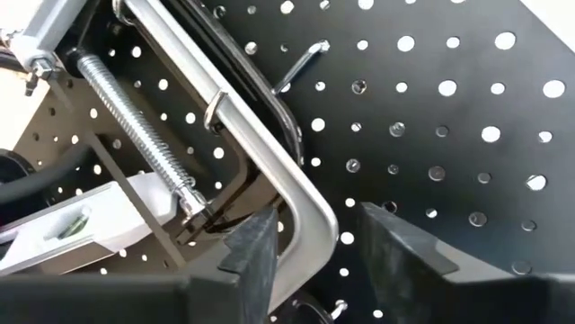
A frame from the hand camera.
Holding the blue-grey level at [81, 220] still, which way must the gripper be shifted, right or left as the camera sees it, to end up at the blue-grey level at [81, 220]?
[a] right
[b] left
[b]
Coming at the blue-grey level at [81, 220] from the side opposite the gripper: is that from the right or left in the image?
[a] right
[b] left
[b]
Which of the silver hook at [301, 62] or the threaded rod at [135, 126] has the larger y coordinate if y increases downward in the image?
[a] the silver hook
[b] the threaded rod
[b]
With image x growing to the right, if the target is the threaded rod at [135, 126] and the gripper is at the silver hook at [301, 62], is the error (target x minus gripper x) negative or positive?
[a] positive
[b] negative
[b]
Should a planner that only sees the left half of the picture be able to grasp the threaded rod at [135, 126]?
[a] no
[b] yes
[b]
